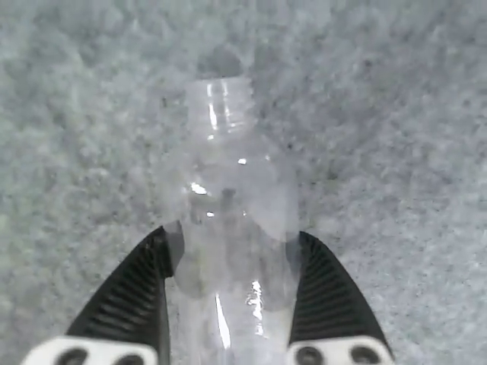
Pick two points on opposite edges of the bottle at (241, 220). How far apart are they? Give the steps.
Real span ≈ 4.3 cm
Edge pixels: (179, 220), (297, 220)
Span in pixels = 297 - 179 = 118 px
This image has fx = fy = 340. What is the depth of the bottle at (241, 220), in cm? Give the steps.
Depth = focal length × real span / span in pixels = 340 × 4.3 / 118 = 12.4 cm
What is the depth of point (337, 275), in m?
0.103
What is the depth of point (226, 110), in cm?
11.0
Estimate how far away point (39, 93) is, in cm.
11.2
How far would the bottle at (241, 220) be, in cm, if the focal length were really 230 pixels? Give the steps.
Depth = focal length × real span / span in pixels = 230 × 4.3 / 118 = 8.4 cm
